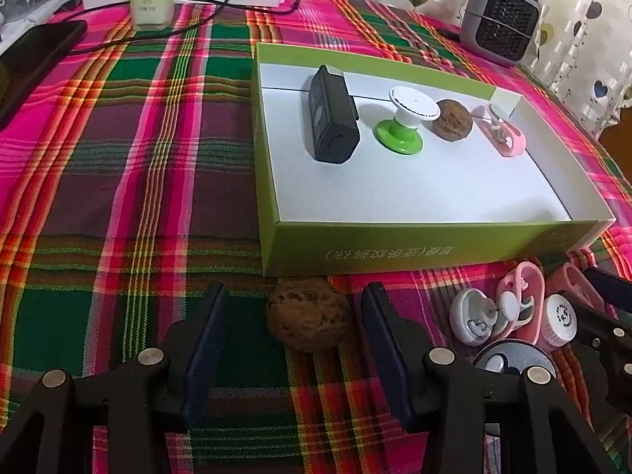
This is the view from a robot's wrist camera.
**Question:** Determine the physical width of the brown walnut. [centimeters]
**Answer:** Approximately 3.0 cm.

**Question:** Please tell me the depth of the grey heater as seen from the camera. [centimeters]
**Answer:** Approximately 36.1 cm.

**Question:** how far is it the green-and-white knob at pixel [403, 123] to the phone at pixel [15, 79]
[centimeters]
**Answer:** Approximately 28.8 cm.

